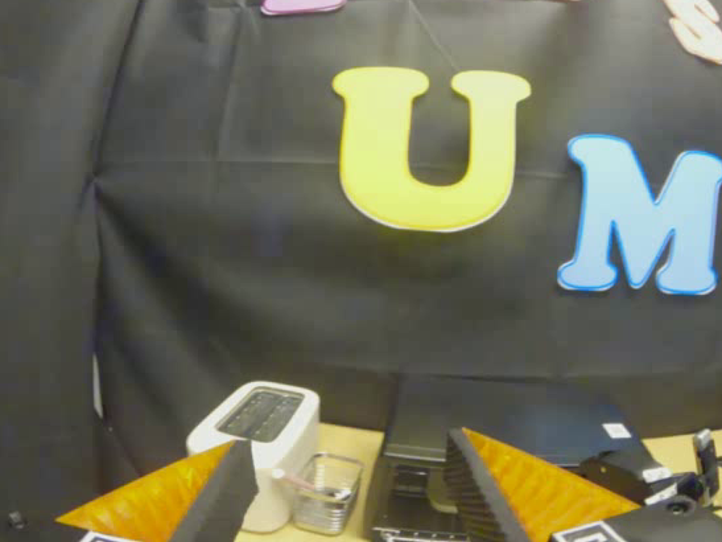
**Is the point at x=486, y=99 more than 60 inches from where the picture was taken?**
nope

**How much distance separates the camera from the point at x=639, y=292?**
The camera is 26.3 inches from the point at x=639, y=292.

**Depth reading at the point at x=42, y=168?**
22.3 inches, roughly.

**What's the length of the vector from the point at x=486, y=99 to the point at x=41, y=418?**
Somewhere around 41.1 inches.

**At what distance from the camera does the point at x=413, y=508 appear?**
Maybe 19.2 inches.

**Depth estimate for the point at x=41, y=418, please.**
It's 22.6 inches away.

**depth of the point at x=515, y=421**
That's 19.6 inches.

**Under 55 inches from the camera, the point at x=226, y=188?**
yep

